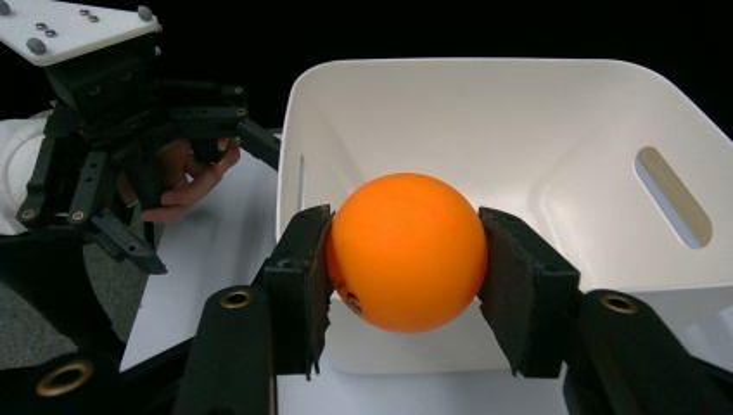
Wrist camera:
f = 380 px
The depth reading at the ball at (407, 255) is 3 in.
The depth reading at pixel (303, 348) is 3 in.
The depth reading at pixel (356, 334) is 7 in.
